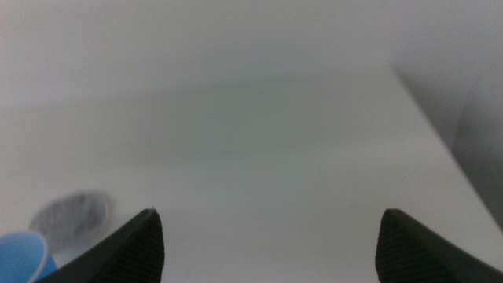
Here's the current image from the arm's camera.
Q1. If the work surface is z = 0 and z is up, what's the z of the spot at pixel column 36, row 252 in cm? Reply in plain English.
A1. It's 6.3 centimeters up.

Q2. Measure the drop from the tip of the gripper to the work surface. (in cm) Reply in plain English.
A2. The tips are 19.2 centimeters up.

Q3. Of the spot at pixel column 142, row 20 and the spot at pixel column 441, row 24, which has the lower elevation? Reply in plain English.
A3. It's the spot at pixel column 441, row 24.

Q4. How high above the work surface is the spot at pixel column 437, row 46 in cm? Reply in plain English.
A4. Its height is 2.4 centimeters.

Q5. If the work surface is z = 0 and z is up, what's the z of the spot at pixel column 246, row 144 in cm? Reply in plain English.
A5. Its height is 0.0 centimeters.

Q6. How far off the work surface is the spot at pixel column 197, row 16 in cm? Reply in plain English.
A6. It's 12.3 centimeters up.

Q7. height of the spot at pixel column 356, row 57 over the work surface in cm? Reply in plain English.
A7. Its height is 2.2 centimeters.

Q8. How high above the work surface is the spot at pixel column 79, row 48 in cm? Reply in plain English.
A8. Its height is 10.0 centimeters.

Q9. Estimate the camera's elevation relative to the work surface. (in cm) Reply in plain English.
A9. The camera is at 29.0 centimeters.

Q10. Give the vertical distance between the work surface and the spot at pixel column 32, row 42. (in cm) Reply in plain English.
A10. Its height is 12.0 centimeters.

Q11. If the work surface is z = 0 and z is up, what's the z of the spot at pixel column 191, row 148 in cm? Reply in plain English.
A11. It's 0.0 centimeters up.

